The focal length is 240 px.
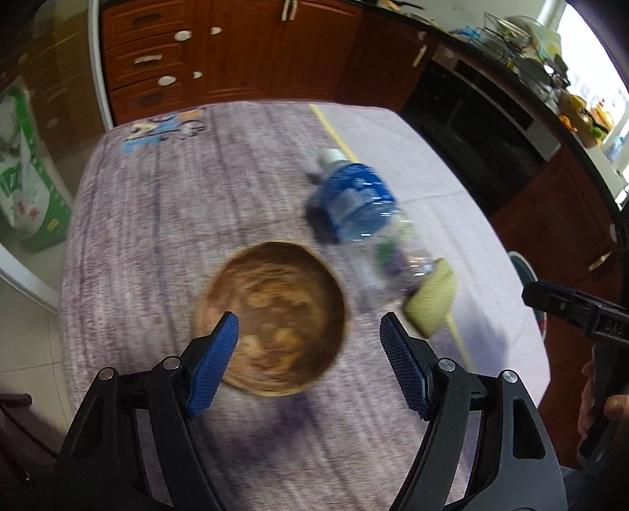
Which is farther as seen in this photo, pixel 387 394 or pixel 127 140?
pixel 127 140

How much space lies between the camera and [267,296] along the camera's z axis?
0.589 feet

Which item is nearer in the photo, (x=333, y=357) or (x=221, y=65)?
(x=333, y=357)

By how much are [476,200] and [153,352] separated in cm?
95.0

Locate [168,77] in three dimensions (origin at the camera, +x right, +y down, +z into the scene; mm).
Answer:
(-618, -786, 717)

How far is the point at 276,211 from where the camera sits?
224mm

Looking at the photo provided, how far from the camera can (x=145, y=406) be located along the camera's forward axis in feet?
0.189

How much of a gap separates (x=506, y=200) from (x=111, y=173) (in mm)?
970

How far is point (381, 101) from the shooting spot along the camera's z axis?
3.080ft

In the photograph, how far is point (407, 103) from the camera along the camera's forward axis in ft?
2.671

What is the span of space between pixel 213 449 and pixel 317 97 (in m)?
1.500

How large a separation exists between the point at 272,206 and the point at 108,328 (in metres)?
0.184

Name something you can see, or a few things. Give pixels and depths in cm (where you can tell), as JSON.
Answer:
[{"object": "purple wrapper", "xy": [395, 258], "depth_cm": 21.7}, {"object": "wooden bowl", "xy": [274, 318], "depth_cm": 17.5}, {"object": "green sponge", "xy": [430, 299], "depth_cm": 19.6}, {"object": "tabletop", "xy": [157, 243], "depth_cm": 17.9}, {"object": "clear bottle", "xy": [356, 200]}]

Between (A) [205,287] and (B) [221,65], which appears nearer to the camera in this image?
(A) [205,287]

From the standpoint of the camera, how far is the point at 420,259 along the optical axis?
21.6cm

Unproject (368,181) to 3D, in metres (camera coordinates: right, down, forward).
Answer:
(0.050, -0.061, 0.188)

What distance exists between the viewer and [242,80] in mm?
917

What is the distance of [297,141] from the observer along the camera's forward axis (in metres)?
0.290
